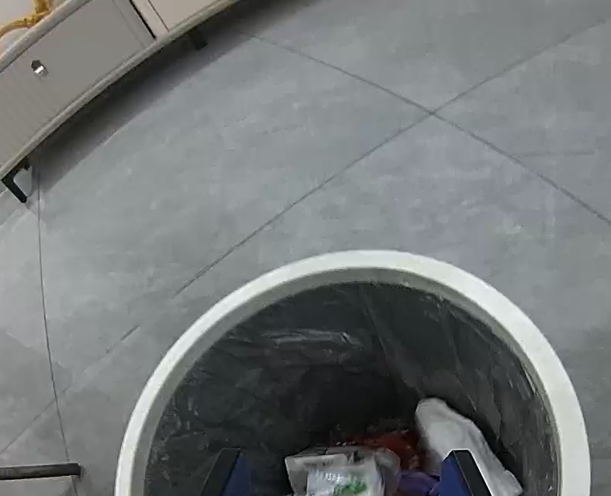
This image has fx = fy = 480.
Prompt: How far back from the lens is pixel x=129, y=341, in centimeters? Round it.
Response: 70 centimetres

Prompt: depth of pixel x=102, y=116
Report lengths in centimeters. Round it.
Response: 145 centimetres

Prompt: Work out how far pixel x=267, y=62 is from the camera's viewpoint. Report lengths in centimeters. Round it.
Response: 116 centimetres

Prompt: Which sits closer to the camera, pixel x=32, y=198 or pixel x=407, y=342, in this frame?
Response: Pixel x=407, y=342

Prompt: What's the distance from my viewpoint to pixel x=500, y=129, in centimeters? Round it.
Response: 68 centimetres

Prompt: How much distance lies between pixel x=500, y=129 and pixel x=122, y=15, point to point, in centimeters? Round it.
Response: 109 centimetres

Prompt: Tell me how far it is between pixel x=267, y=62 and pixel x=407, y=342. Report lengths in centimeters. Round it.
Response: 104 centimetres

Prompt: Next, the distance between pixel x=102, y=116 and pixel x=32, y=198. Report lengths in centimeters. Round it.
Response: 35 centimetres

